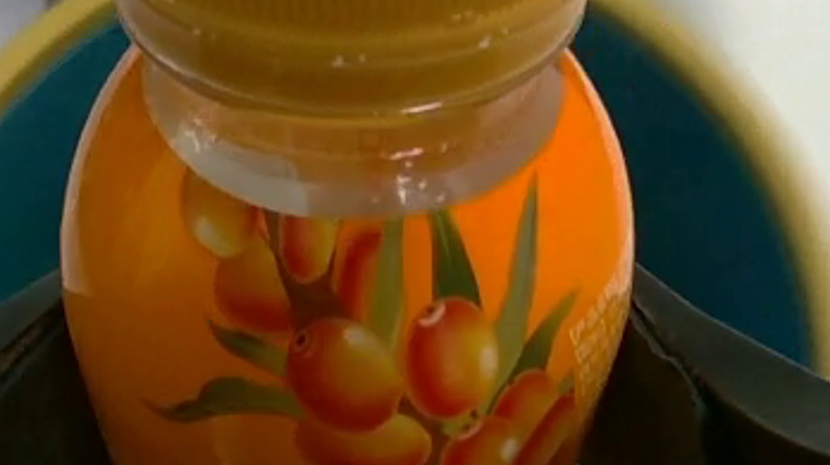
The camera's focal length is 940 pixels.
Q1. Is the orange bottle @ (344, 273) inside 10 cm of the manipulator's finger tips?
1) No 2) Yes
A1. 2

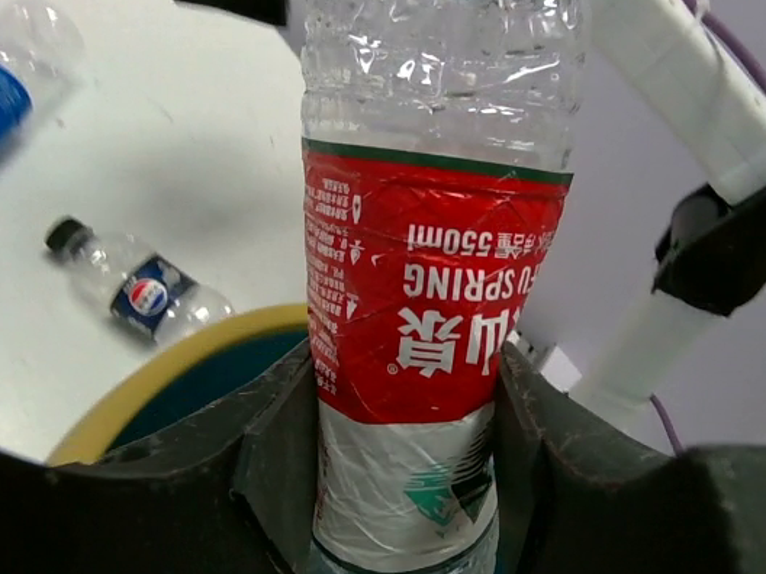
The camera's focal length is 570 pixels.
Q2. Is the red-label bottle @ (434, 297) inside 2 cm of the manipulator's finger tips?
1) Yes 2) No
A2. 2

